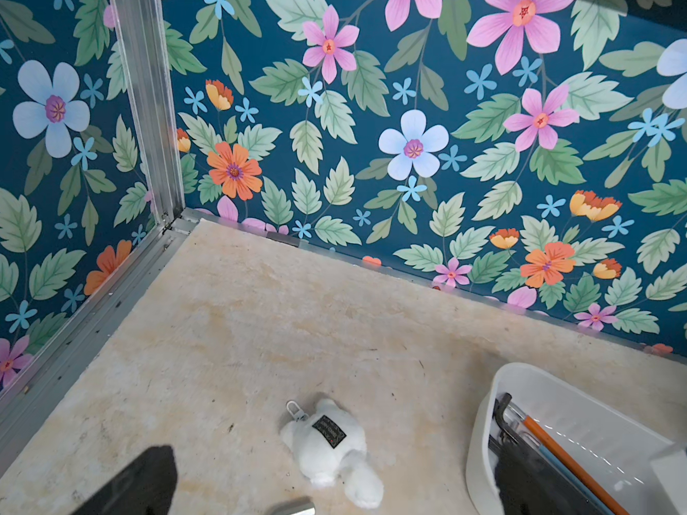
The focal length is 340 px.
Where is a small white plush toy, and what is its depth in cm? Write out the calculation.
Location: (322, 438)
Edge pixels: (305, 476), (365, 440)
Span in the image = sqrt((365 - 305)**2 + (476 - 440)**2) = 70 px
True span ~ 6.2 cm
Distance from the camera = focal length * true span / span in the image = 340 * 6.2 / 70 = 30.1 cm
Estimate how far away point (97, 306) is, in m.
0.442
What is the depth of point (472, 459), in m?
0.347
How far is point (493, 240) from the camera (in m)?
0.512
